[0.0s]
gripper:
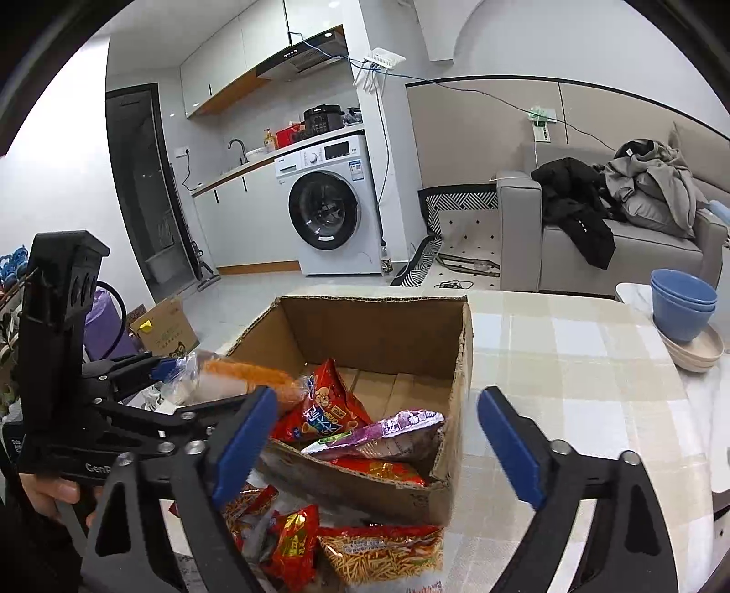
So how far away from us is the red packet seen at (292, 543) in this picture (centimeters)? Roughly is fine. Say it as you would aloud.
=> fourteen centimetres
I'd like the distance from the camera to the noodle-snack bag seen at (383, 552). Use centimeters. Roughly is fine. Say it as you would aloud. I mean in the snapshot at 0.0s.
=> thirteen centimetres
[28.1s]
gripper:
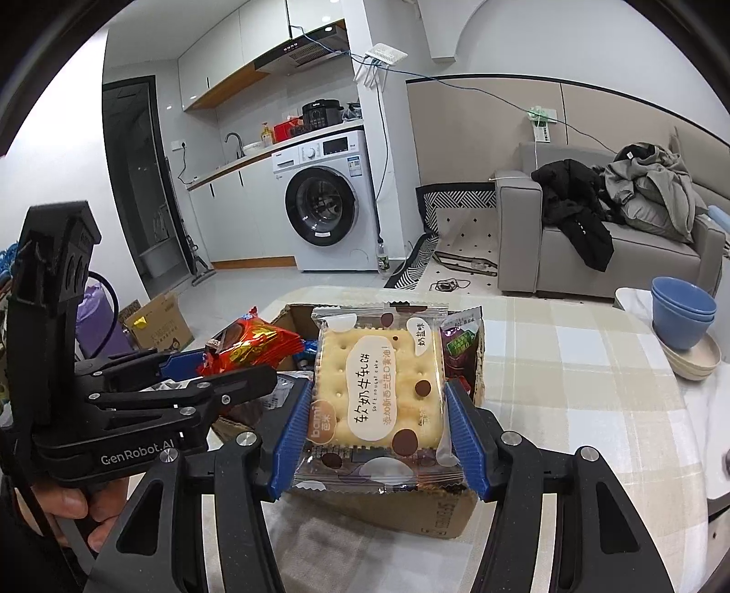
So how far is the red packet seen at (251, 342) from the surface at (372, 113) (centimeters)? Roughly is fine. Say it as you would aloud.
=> one hundred fifty-eight centimetres
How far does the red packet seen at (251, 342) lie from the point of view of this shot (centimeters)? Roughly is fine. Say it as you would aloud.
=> seventeen centimetres
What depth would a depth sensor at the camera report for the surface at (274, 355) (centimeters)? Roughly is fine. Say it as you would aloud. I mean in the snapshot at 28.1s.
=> eighteen centimetres
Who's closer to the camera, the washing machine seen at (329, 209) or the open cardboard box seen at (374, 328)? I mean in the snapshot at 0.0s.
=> the open cardboard box
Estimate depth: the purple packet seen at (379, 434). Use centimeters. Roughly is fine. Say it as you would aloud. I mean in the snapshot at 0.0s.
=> seventeen centimetres
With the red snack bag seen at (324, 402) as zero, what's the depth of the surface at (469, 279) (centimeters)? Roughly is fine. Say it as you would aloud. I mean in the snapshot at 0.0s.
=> one hundred fifty-seven centimetres
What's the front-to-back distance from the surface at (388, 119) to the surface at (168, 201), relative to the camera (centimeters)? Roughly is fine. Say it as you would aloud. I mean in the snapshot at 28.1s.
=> sixty-nine centimetres
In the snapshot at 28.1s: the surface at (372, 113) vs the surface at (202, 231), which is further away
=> the surface at (202, 231)
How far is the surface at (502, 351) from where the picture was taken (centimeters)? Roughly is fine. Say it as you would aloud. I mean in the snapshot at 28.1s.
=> thirty-four centimetres
